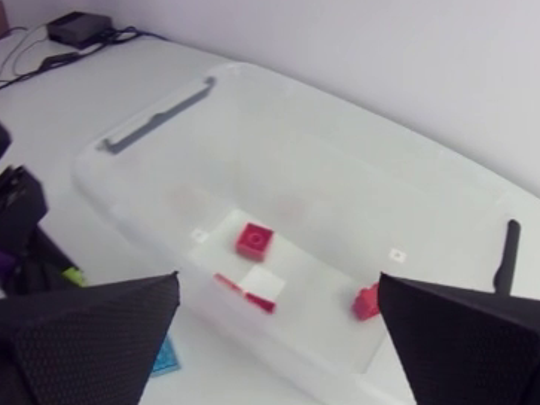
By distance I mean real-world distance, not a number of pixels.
<question>Based on this photo, what's the distance between the point at [491, 166] and the point at [182, 322]? Roughly is fine. Answer in a sentence.</question>
<answer>It comes to 55 centimeters.</answer>
<question>camera to the point at [14, 219] longer than camera to the point at [491, 166]? Answer yes or no.</question>
<answer>No.</answer>
<question>I'd like to know the distance between the point at [421, 398] and the point at [444, 247]. Roughly is fine. Tell me briefly.</question>
<answer>Best guess: 22 centimeters.</answer>
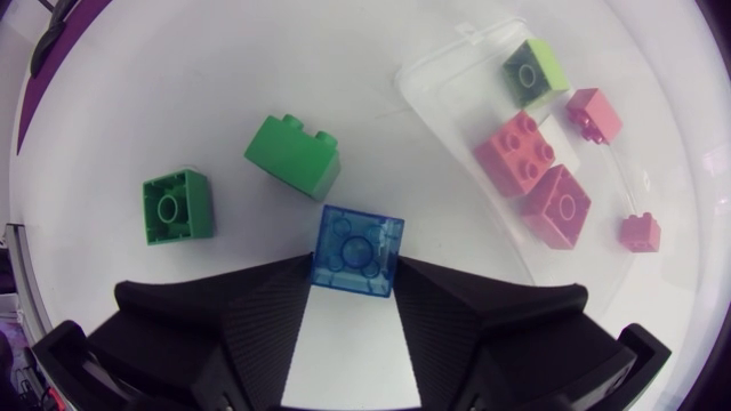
<question>Based on this photo, what's the distance between the point at [532, 38] and the studded brick at [295, 154]? Roughly is fine. Answer in a sentence.</question>
<answer>It comes to 20 centimeters.</answer>
<question>camera to the point at [295, 107] longer than camera to the studded brick at [295, 154]? Answer yes or no.</question>
<answer>Yes.</answer>
<question>I'd like to know the distance between the upturned brick at [174, 208] and the blue brick at [358, 250]. Roughly is fine. Tell me briefly.</question>
<answer>Best guess: 9 centimeters.</answer>
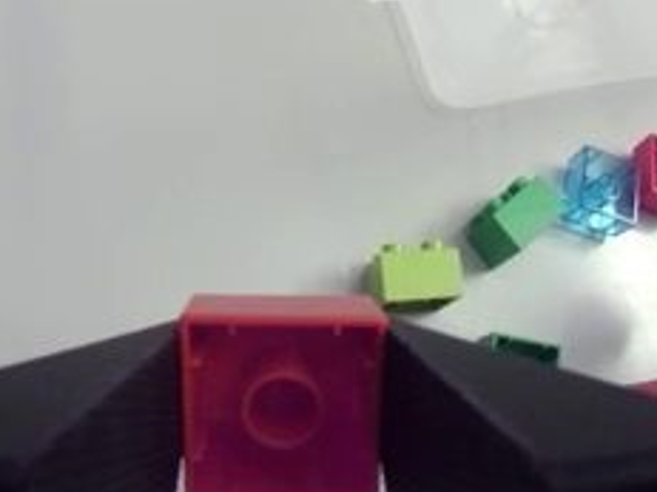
<question>Based on this photo, what's the distance between the point at [422, 154] and the red brick at [282, 396]? Roughly is fine. Answer in a sentence.</question>
<answer>It comes to 21 centimeters.</answer>
<question>camera to the point at [86, 29] longer than camera to the point at [371, 479]? Answer yes or no.</question>
<answer>Yes.</answer>
<question>I'd like to know the distance between the point at [371, 479] and the point at [624, 331]. Roughly is fine. Tell me briefly.</question>
<answer>Best guess: 23 centimeters.</answer>
